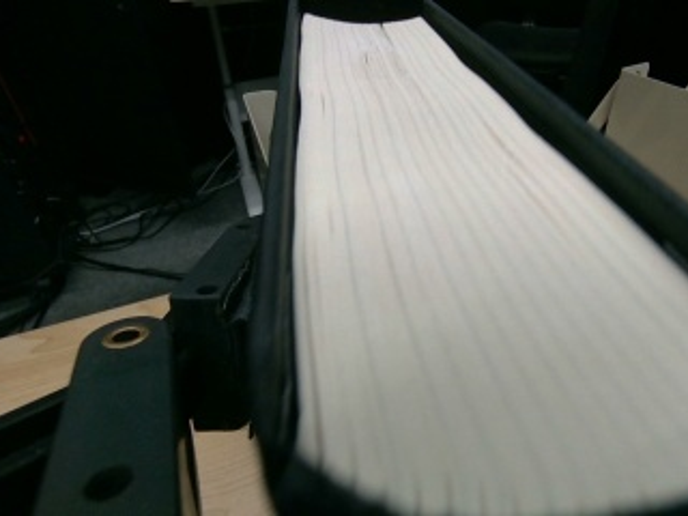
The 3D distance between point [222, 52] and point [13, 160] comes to 0.7 m.
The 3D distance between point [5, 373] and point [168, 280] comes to 1.2 m.
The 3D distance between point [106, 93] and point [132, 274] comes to 0.6 m.
